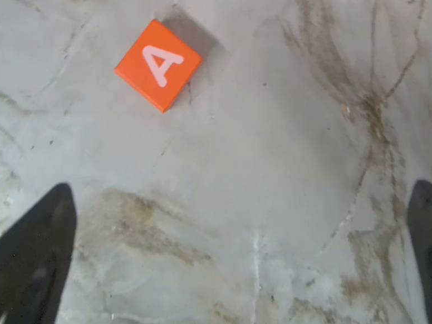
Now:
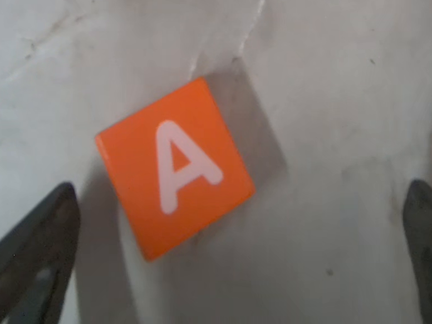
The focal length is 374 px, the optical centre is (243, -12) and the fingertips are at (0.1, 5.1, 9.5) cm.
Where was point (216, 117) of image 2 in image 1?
[170, 35]
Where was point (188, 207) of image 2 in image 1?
[172, 79]
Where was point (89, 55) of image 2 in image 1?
[96, 41]
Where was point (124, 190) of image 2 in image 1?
[138, 86]
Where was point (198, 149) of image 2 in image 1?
[166, 52]
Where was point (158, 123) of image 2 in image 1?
[142, 49]
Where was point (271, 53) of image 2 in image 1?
out of view
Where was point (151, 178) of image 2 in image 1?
[149, 75]
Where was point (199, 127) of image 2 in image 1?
[162, 42]
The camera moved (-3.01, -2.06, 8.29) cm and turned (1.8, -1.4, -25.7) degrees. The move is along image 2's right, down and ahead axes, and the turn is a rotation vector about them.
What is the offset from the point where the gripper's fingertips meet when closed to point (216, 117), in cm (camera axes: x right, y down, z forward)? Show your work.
Same point in image 1: (170, 35)
Lens distortion: small
Corrected for the turn = (170, 35) rotated by (-1.8, 1.4, 25.7) degrees = (163, 12)
Parallax in y = 12 - 117 = -105 px
Pixels from centre = 12 - (-12) = 24 px
Depth = (focal length × move down - pixels from centre × move ahead) / parallax = (374 × (-2.06) - 24 × 8.29) / (-105) = (-770.44 - 198.96) / (-105) = -969.4 / (-105) = 9.2 cm
Right of the camera ≈ -0.7 cm
Down from the camera ≈ 3.0 cm
From the fingertips = (right, down, depth) - fingertips = (-0.7, 3.0, 9.2) - (0.1, 5.1, 9.5) = (-0.8, -2.1, -0.3) cm
Is that point where the fingertips would close? no
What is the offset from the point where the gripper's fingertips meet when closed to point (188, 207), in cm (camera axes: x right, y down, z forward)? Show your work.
Same point in image 1: (172, 79)
Lens distortion: small
Corrected for the turn = (172, 79) rotated by (-1.8, 1.4, 25.7) degrees = (146, 53)
Parallax in y = 53 - 207 = -154 px
Pixels from centre = 53 - (-12) = 65 px
Depth = (focal length × move down - pixels from centre × move ahead) / parallax = (374 × (-2.06) - 65 × 8.29) / (-154) = (-770.44 - 538.85) / (-154) = -1309.29 / (-154) = 8.5 cm
Right of the camera ≈ -1.2 cm
Down from the camera ≈ 4.6 cm
From the fingertips = (right, down, depth) - fingertips = (-1.2, 4.6, 8.5) - (0.1, 5.1, 9.5) = (-1.3, -0.5, -1.0) cm
Is that point where the fingertips would close? yes
